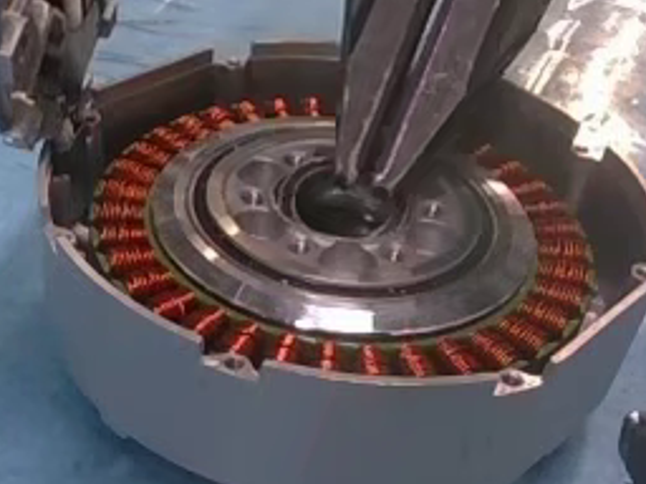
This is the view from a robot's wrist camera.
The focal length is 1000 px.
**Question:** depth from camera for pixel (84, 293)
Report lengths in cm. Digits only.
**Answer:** 12.8

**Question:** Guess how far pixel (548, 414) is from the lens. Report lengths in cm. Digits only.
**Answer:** 13.2

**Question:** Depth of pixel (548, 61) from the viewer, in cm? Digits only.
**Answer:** 26.7

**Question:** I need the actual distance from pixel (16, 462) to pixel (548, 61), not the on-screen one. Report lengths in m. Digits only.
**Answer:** 0.180

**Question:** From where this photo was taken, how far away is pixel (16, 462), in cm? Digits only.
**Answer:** 13.9

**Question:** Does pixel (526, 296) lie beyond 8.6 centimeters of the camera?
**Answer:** Yes

